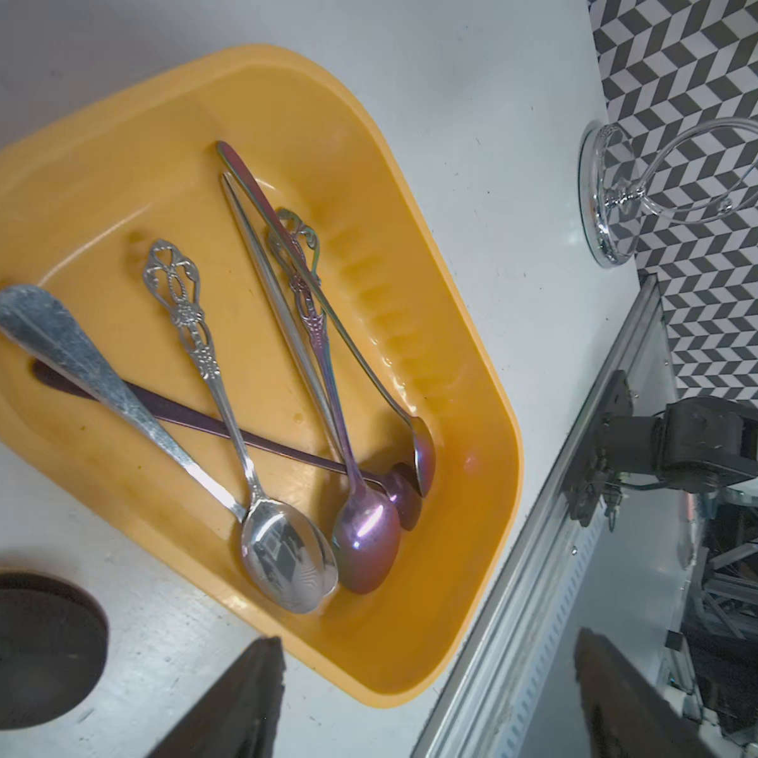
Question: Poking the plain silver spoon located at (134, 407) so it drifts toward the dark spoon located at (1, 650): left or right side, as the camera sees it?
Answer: right

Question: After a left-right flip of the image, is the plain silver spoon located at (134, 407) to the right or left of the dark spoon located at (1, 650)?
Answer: left

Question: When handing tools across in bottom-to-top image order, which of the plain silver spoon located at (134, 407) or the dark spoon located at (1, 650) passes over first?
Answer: the dark spoon

